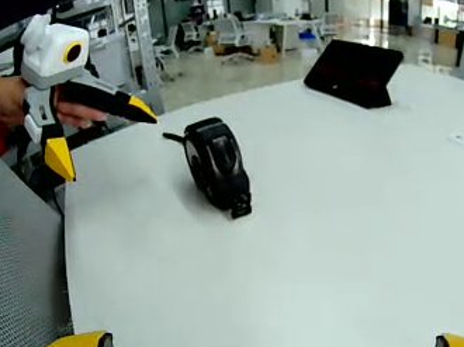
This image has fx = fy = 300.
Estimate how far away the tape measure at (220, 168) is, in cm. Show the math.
Actual size ≈ 11.1 cm
Opposite edges: (191, 124), (250, 213)
Apparent size = sqrt((250 - 191)^2 + (213 - 124)^2) = 107 px
Distance from the camera = focal length * actual size / apparent size = 300 * 11.1 / 107 = 31.1 cm
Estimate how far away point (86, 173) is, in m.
0.409
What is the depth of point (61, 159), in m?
0.219
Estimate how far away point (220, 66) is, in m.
3.932
